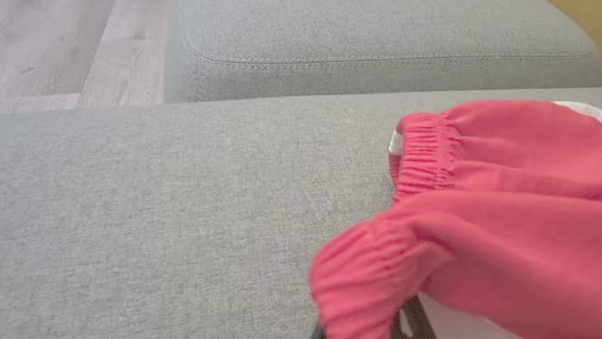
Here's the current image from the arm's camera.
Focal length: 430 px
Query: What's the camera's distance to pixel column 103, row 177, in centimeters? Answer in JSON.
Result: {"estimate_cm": 25.1}
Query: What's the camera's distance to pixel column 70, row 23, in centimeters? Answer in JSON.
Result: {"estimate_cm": 147.8}
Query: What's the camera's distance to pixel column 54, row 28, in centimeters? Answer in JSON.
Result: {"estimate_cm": 144.8}
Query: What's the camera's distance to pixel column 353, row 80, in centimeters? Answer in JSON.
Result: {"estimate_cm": 48.6}
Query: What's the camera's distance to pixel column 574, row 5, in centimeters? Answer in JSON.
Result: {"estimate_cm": 65.7}
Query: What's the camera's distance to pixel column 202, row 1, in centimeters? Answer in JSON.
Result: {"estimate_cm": 57.8}
